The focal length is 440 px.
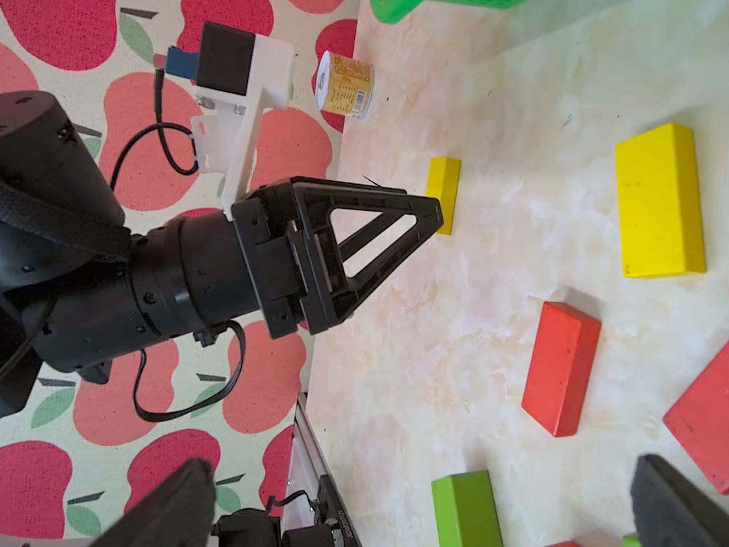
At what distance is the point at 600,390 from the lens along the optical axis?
0.703ft

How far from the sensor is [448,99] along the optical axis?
382 millimetres

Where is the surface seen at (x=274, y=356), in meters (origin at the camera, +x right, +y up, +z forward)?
(-0.151, -0.131, 0.811)

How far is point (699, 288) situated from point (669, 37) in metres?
0.11

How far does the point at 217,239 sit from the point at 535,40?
23.3 cm

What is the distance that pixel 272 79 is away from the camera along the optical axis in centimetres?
22.1

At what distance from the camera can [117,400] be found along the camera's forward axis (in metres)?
0.74

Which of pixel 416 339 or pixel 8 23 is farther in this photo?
pixel 8 23

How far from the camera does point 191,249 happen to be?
0.715ft

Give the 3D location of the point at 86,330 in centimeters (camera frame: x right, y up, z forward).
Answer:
(-12.5, -2.3, 22.0)

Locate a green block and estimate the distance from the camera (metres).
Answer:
(468, 533), 0.275 metres

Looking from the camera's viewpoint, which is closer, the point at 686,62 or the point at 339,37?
the point at 686,62

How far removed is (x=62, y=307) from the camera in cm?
21.6

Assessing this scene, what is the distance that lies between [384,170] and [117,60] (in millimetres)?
458

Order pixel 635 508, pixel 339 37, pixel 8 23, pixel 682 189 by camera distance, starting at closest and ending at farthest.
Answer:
pixel 635 508 < pixel 682 189 < pixel 8 23 < pixel 339 37

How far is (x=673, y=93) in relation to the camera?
0.18m

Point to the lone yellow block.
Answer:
(444, 187)

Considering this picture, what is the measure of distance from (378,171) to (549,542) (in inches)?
15.78

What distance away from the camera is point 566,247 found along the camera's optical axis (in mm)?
239
